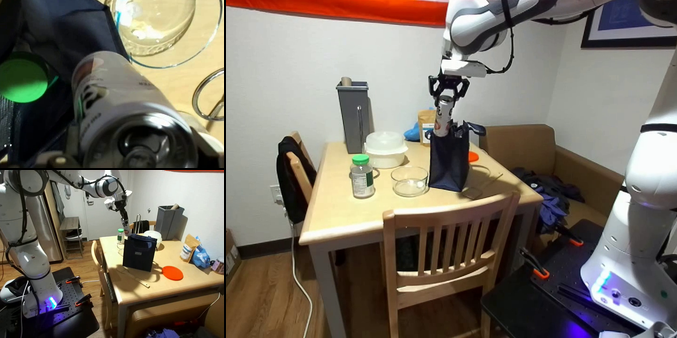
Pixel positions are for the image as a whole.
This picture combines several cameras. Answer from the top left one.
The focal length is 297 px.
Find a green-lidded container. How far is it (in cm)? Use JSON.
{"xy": [21, 79], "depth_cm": 32.4}
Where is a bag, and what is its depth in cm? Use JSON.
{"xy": [55, 9], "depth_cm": 39.7}
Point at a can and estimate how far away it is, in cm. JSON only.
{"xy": [114, 85], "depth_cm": 17.2}
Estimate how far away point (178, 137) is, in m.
0.144
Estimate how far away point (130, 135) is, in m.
0.144
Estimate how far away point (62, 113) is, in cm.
38.5
